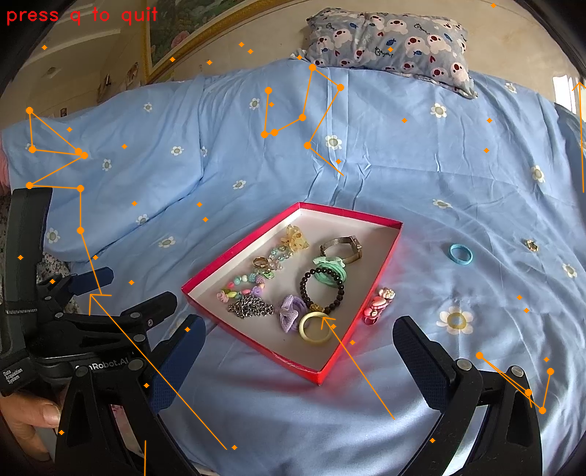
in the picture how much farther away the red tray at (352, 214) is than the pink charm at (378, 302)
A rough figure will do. 163 millimetres.
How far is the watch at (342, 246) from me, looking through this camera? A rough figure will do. 350 millimetres.
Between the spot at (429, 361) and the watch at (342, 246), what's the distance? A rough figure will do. 290 millimetres.
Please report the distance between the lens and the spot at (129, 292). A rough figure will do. 353 millimetres.
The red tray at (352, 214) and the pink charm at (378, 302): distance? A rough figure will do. 205 millimetres.
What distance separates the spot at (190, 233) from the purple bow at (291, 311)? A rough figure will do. 380 millimetres.
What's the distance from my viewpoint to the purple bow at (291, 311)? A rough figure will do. 232 millimetres.
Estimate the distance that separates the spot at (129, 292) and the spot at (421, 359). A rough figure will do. 479 millimetres.
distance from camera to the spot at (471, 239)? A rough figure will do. 284 millimetres.
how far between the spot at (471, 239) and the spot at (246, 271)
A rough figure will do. 362 millimetres.
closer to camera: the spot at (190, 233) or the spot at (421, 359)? The spot at (421, 359).
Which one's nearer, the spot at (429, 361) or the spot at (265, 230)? The spot at (429, 361).
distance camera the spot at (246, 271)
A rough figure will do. 327 millimetres.
